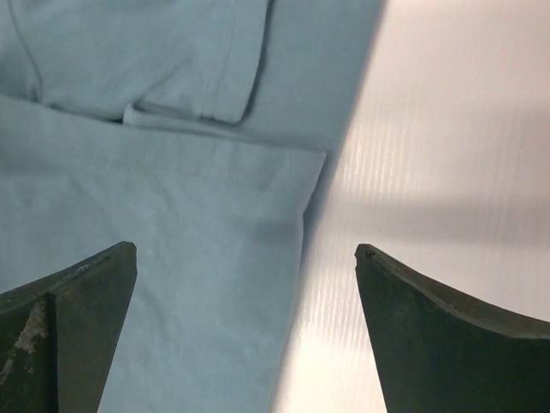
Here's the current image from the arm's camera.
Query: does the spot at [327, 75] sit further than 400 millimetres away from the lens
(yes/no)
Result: No
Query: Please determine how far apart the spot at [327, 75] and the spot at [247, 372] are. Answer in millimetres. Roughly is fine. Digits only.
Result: 185
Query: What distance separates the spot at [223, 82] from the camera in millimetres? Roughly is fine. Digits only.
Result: 219
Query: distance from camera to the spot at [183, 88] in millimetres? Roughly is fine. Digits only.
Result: 224
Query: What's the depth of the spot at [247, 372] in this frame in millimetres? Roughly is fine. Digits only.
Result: 234
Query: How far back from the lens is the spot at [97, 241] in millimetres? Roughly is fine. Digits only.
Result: 245
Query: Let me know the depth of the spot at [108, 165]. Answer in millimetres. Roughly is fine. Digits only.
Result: 238
